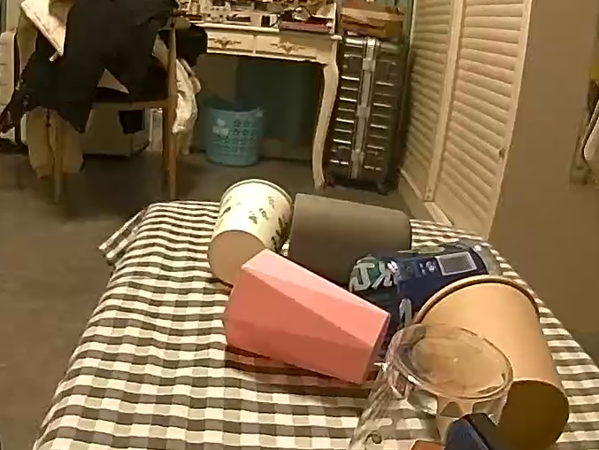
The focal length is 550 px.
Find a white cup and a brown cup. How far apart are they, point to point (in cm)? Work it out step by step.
White cup: pixel (252, 220), depth ≈ 43.8 cm
Brown cup: pixel (494, 308), depth ≈ 28.1 cm
Difference across the image ≈ 14.3 cm
Depth difference = 43.8 − 28.1 = 15.7 cm
Total distance = √(difference across the image² + depth difference²) = √(14.3² + 15.7²) = 21.2 cm
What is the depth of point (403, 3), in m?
2.465
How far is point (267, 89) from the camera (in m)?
2.682
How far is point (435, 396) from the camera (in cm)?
19.4
